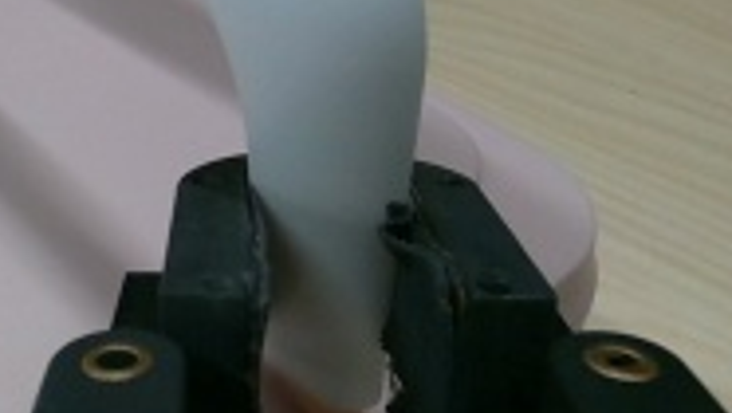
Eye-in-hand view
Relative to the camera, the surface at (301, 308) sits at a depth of 9.6 cm.
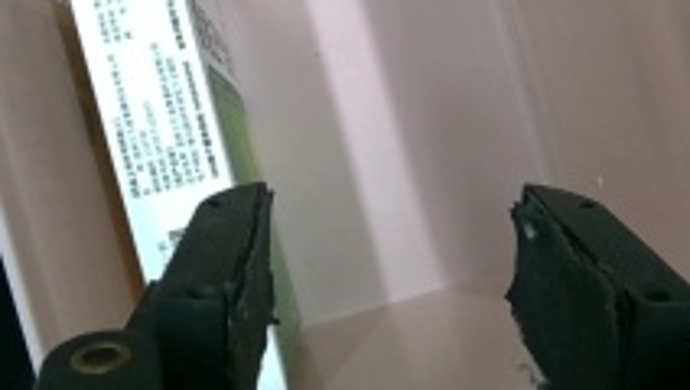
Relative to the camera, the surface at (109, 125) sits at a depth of 17.7 cm.
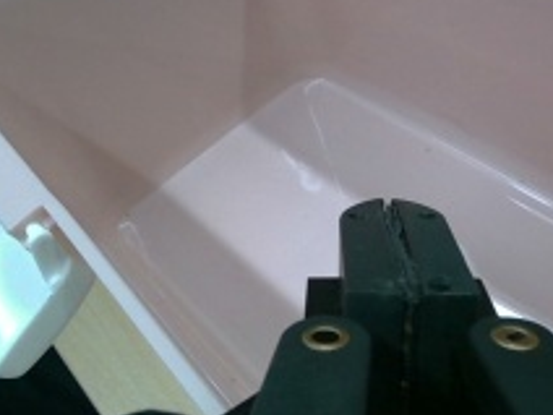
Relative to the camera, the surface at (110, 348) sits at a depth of 24.7 cm.
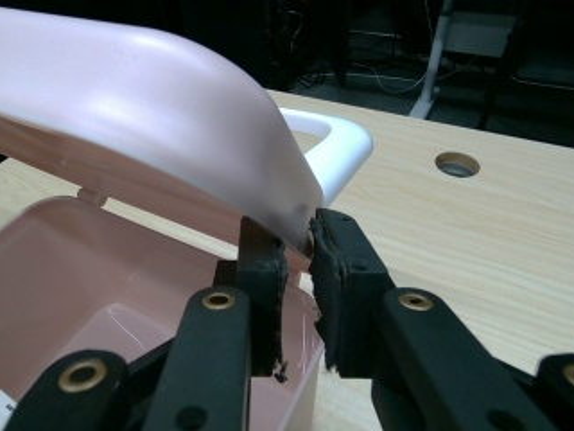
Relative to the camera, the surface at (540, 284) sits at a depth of 35.3 cm.
